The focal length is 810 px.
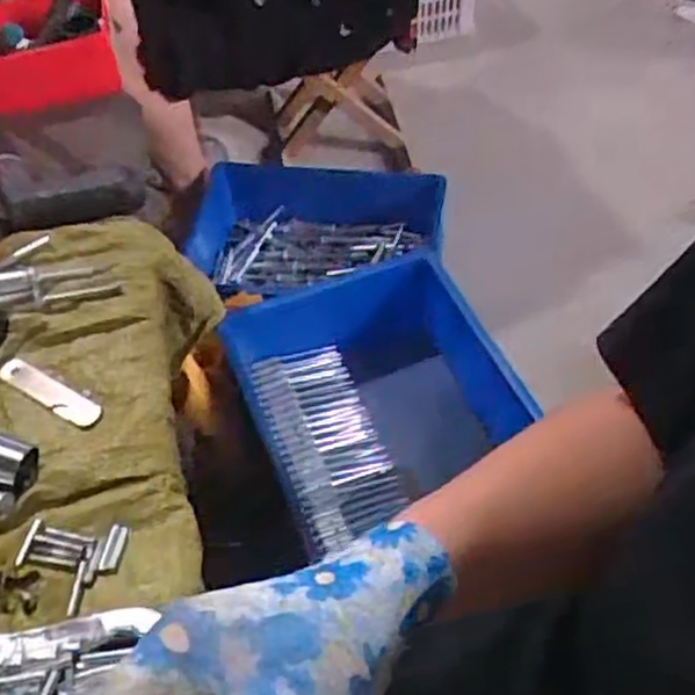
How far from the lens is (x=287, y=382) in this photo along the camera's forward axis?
1.05m

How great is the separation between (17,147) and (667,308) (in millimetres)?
559

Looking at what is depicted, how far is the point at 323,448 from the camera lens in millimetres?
1016

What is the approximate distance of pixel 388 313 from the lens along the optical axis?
42.87 inches

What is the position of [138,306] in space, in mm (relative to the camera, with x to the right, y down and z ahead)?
(-151, -29, 584)

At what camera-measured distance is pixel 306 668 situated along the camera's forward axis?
0.917ft

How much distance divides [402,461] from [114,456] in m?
0.58

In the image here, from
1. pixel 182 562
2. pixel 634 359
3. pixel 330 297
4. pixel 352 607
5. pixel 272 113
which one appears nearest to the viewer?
pixel 352 607

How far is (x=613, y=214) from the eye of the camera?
1.91 m

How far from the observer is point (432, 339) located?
1.11 meters

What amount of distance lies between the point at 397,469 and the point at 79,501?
58.2 cm

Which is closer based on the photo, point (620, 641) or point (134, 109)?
point (620, 641)

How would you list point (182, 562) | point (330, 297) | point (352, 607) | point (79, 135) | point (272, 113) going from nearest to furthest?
1. point (352, 607)
2. point (182, 562)
3. point (79, 135)
4. point (330, 297)
5. point (272, 113)

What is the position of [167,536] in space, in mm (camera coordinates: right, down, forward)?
(-104, 109, 470)

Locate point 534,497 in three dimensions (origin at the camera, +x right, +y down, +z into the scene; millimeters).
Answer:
(89, 71, 390)

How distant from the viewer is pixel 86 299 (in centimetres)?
58.9

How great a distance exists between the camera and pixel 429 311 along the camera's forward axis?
1.10 meters

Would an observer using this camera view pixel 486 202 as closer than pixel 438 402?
No

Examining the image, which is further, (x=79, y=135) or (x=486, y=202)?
(x=486, y=202)

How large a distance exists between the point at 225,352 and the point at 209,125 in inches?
32.92

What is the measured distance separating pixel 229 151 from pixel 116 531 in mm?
1413

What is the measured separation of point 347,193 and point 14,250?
0.91 m

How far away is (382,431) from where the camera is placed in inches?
41.39
